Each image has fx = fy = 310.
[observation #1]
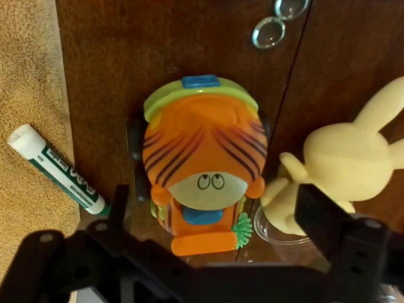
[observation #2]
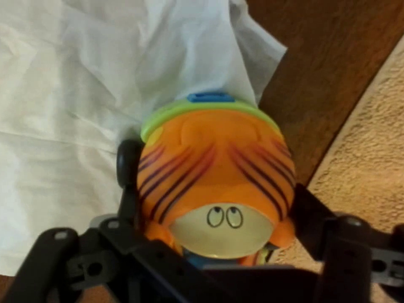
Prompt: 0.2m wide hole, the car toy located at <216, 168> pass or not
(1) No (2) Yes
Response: (2) Yes

